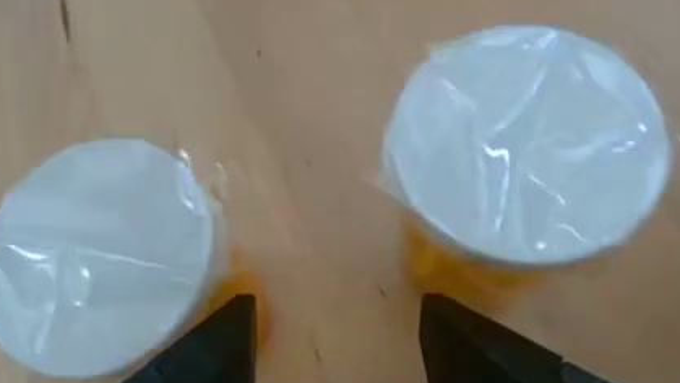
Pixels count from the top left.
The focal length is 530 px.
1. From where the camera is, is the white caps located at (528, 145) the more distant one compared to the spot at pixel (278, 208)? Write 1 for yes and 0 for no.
0
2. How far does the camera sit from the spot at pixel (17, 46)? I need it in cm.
I'd estimate 19.7 cm.
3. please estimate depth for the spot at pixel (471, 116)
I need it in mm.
I'd estimate 93 mm.
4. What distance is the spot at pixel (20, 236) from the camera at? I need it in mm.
Maybe 91 mm.
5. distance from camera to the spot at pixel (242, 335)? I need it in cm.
The camera is 8.3 cm from the spot at pixel (242, 335).
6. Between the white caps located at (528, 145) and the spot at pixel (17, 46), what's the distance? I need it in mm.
~196 mm
